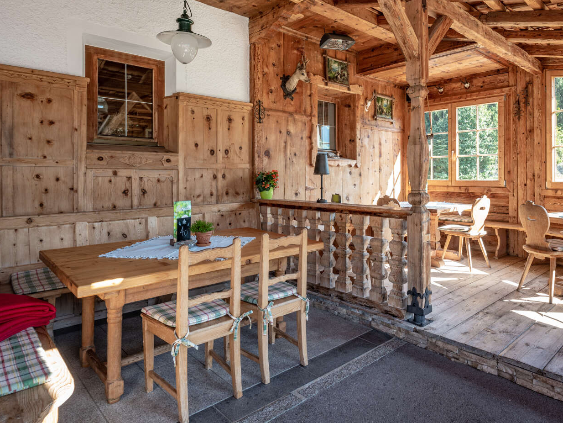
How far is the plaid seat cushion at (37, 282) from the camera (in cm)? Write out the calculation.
Opposite edges: (11, 287), (58, 278)
Physical size ≈ 34.3 cm
Size in the image = √((58 - 11)² + (287 - 278)²) = 48 px
Focal length ≈ 380 px
Distance = focal length · physical size / size in the image = 380 · 34.3 / 48 = 271.5 cm
